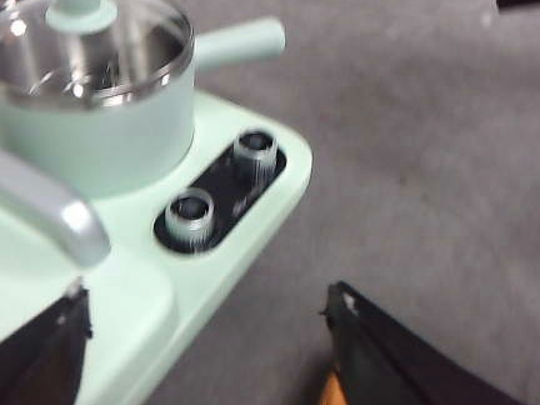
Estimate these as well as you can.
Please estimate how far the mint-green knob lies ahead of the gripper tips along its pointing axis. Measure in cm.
29 centimetres.
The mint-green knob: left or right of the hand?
Left.
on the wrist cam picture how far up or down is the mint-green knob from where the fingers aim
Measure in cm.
4 centimetres up.
